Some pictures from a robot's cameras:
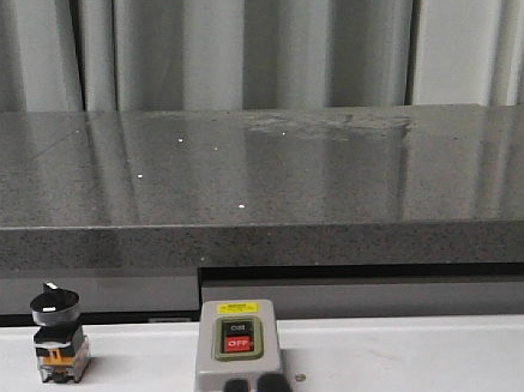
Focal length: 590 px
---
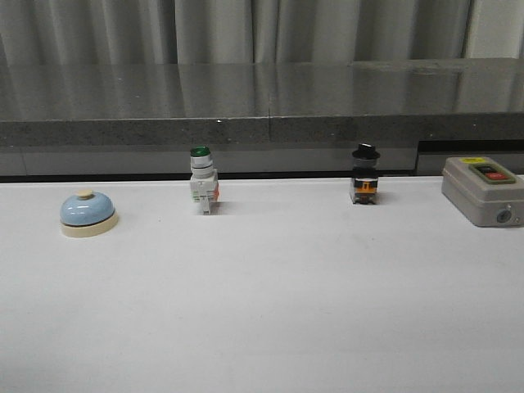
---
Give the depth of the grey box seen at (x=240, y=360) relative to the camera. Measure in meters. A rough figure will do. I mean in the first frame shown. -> 0.39 m
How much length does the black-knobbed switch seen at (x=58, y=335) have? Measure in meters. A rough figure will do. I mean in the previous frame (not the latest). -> 0.08 m
